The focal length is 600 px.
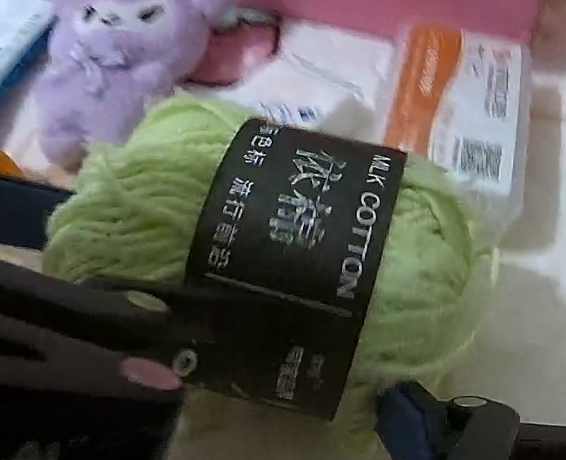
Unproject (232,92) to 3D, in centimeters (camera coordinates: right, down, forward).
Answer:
(-2.3, -6.2, 27.1)

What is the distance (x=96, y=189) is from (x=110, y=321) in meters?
0.070

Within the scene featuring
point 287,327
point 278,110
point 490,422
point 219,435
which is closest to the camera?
point 490,422

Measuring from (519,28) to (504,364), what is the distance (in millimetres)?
144

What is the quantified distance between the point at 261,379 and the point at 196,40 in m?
0.181

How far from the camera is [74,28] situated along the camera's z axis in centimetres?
26.3

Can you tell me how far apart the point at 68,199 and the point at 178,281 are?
1.45 inches

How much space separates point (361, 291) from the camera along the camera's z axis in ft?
0.422

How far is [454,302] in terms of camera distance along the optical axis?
13.4cm

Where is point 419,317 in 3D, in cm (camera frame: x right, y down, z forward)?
(3.0, 1.9, 13.1)

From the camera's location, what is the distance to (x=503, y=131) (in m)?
0.209

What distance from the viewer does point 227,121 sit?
0.139m

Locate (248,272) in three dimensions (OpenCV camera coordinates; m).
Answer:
(-0.007, 0.009, 0.128)

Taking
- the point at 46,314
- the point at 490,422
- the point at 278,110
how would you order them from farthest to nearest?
the point at 278,110
the point at 490,422
the point at 46,314

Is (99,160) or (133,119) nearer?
(99,160)

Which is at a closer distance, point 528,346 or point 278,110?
point 528,346

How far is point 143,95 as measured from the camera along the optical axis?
0.244 m

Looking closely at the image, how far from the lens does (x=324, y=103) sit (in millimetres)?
238

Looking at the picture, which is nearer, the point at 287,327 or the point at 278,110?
the point at 287,327

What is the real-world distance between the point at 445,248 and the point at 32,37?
25.7cm

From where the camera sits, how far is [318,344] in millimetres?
130

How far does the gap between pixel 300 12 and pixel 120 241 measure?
192 mm

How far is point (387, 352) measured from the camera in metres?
0.131
